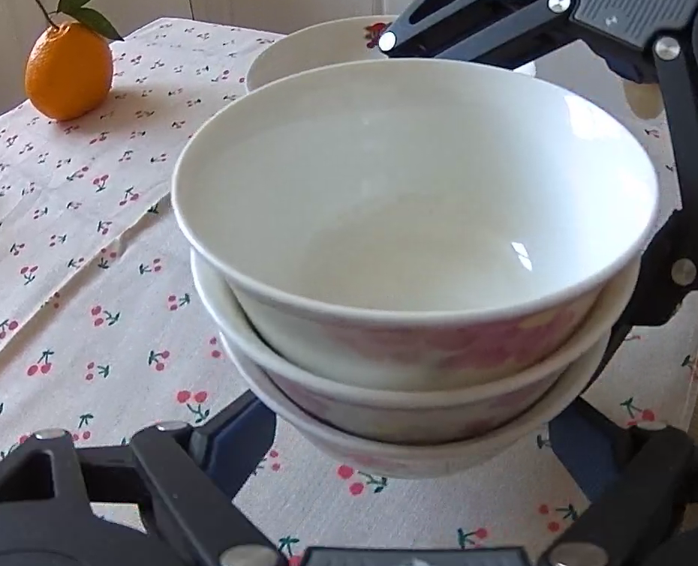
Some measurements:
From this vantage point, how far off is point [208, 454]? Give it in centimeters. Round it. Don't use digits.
Eleven centimetres
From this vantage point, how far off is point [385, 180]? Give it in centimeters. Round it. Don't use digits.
Sixteen centimetres
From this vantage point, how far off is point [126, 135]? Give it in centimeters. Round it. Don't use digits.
Thirty-nine centimetres
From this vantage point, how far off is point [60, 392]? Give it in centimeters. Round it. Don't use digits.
Twenty-four centimetres
